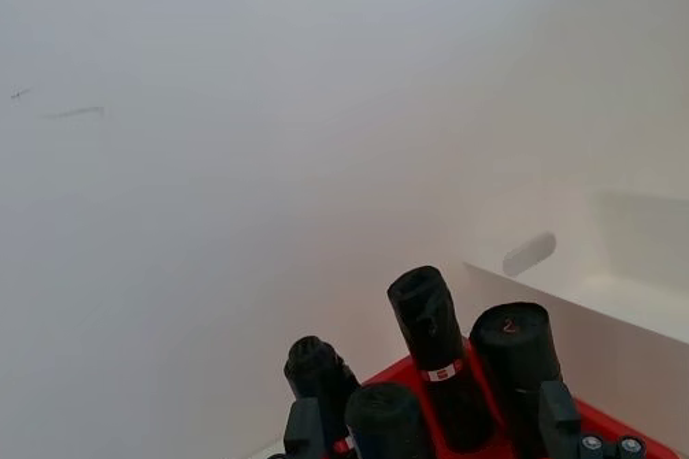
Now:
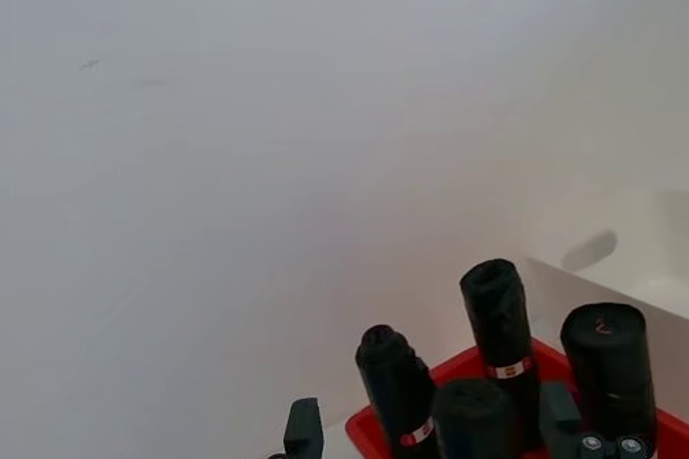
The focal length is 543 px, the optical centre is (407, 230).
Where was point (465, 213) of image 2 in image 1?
[404, 222]
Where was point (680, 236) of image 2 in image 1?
[614, 234]
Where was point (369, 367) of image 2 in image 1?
[297, 378]
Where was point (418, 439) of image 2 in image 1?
[350, 445]
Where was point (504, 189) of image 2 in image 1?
[443, 198]
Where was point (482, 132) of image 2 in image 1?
[417, 143]
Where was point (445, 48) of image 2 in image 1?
[374, 65]
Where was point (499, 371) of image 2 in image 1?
[431, 375]
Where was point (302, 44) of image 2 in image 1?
[229, 68]
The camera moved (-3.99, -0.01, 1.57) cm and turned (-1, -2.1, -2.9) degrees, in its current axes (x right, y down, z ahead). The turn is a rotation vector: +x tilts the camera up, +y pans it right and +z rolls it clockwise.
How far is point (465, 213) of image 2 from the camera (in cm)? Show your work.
Same point in image 1: (404, 222)
Lens distortion: small
Corrected for the turn = (404, 222) rotated by (1, 2.1, 2.9) degrees = (425, 213)
Parallax in x = 425 - 465 = -40 px
Pixels from centre = 425 - 407 = 18 px
Depth = (focal length · move right - pixels from centre · move ahead) / parallax = (543 · (-3.99) - 18 · 1.57) / (-40) = (-2166.57 - 28.26) / (-40) = -2194.83 / (-40) = 54.9 cm
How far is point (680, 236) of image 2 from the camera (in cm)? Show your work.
Same point in image 1: (614, 234)
Lens distortion: small
Corrected for the turn = (614, 234) rotated by (1, 2.1, 2.9) degrees = (637, 236)
Parallax in x = 637 - 680 = -43 px
Pixels from centre = 637 - 407 = 230 px
Depth = (focal length · move right - pixels from centre · move ahead) / parallax = (543 · (-3.99) - 230 · 1.57) / (-43) = (-2166.57 - 361.1) / (-43) = -2527.67 / (-43) = 58.8 cm
